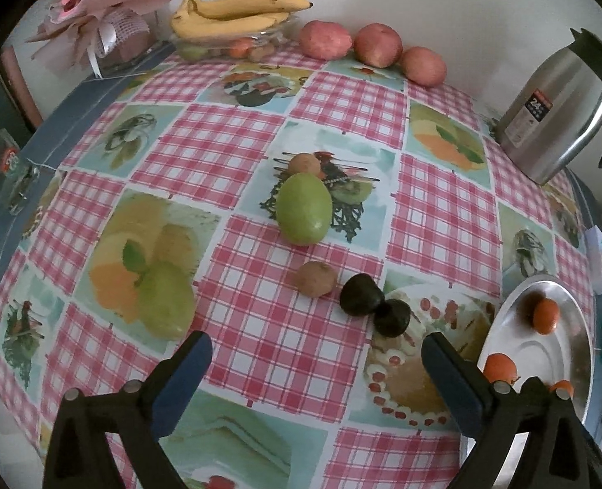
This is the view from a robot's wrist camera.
<question>In the actual world, the green mango seen at (304, 209) is how far from pixel (210, 229), in cm?</question>
<answer>7.8 centimeters</answer>
<question>Check whether the distance from the camera to pixel (469, 403) exceeds 10 centimeters. Return a boolean.</question>
<answer>False</answer>
<question>What's the depth to the checked table seen at (269, 339), in cm?</question>
<answer>15.7 centimeters</answer>
<question>Given 21 centimeters, is the brown kiwi seen at (317, 279) nearer the camera than that? Return a boolean.</question>
<answer>True</answer>
<question>Estimate the distance that separates the checked table seen at (269, 339) and pixel (255, 441). (in cm)</question>
<answer>7.2 centimeters</answer>
<question>Say which is nearer to the lens: pixel (444, 431) or pixel (529, 220).</question>
<answer>Pixel (444, 431)</answer>
